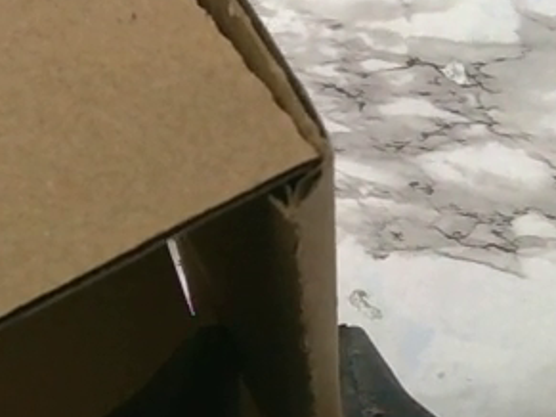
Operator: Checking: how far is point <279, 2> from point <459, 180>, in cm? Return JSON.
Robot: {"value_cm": 11.6}
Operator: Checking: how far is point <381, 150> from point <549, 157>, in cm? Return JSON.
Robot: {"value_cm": 5.7}
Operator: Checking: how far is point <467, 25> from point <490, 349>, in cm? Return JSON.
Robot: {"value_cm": 13.9}
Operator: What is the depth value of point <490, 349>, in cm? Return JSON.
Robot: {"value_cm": 23.8}
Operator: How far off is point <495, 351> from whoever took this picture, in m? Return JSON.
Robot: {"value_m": 0.237}
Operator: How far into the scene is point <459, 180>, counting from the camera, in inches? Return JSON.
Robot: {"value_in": 10.9}
